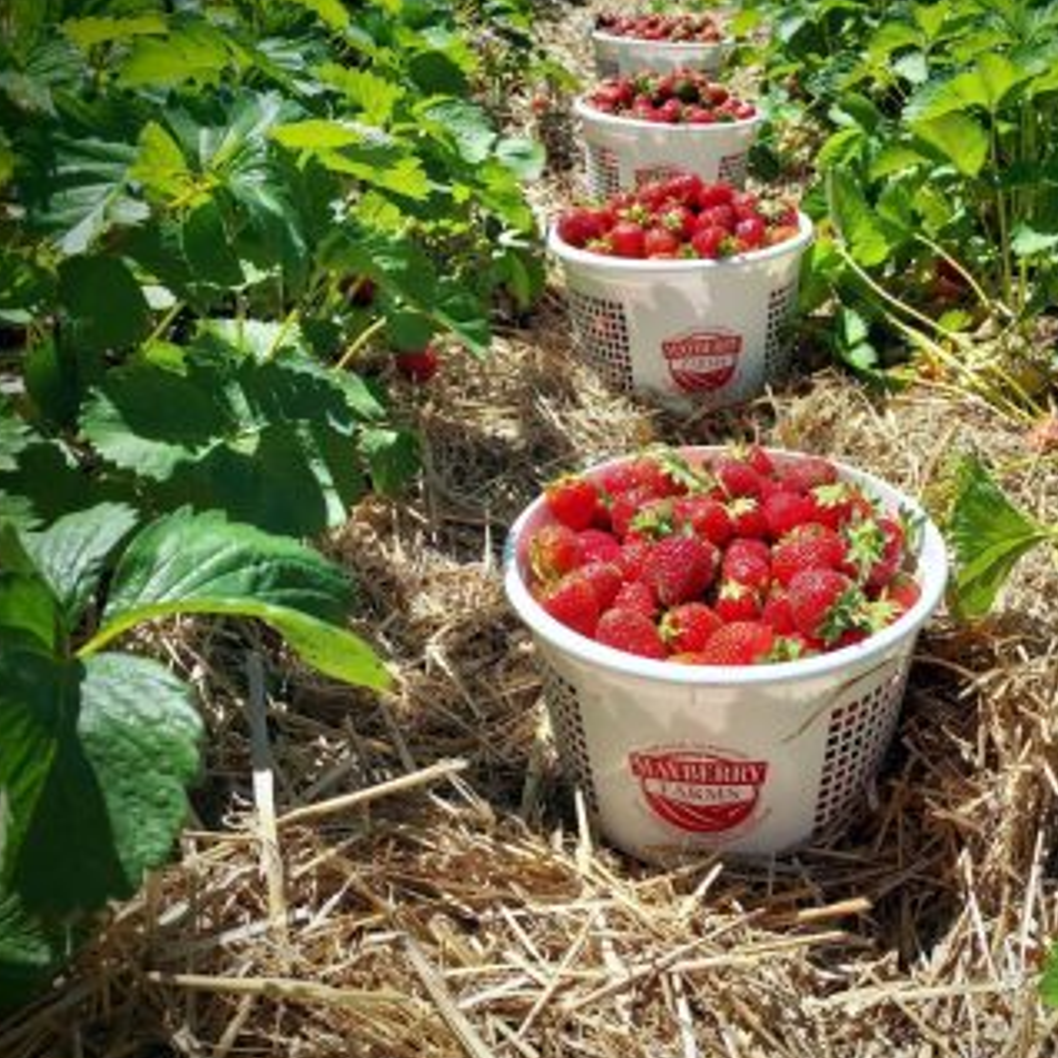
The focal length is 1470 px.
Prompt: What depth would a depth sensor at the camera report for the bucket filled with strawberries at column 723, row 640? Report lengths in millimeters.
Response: 760 millimetres

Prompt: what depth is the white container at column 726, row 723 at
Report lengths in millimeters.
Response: 745 millimetres

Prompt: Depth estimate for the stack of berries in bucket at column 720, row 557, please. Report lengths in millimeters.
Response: 830 millimetres

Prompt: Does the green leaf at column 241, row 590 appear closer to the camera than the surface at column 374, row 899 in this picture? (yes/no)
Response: yes

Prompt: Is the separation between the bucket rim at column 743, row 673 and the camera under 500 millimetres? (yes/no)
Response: no

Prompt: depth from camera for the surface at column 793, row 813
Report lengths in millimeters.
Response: 799 millimetres

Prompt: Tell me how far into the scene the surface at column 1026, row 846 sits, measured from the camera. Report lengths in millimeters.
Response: 803 millimetres

